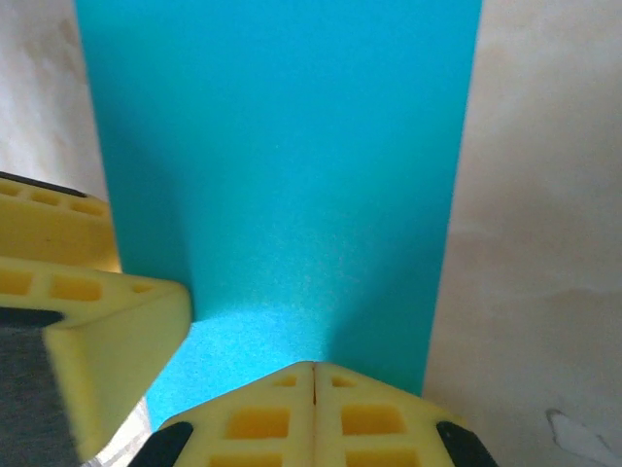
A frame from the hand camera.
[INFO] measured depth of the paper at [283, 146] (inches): 3
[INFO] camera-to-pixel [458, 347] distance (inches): 3
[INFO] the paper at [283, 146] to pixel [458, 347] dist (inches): 2
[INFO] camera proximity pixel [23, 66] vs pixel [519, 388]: pixel [519, 388]
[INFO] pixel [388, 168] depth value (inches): 3
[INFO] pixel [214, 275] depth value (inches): 4
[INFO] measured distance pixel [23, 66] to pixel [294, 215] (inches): 6
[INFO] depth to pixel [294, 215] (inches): 3
